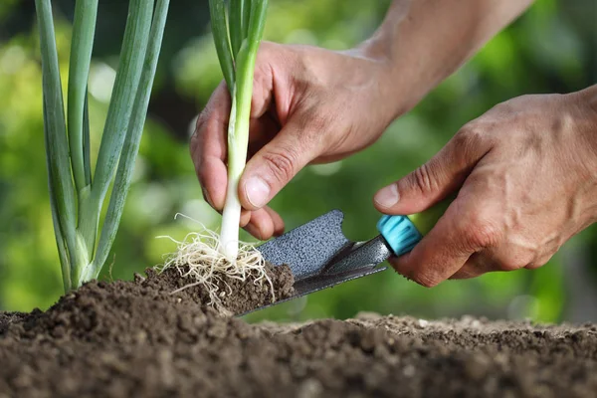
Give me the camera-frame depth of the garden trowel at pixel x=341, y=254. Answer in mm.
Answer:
~736 millimeters.
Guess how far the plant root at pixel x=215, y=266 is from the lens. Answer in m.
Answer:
~0.677 meters.
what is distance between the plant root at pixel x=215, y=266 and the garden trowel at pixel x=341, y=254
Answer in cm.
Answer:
~10.4 centimeters.
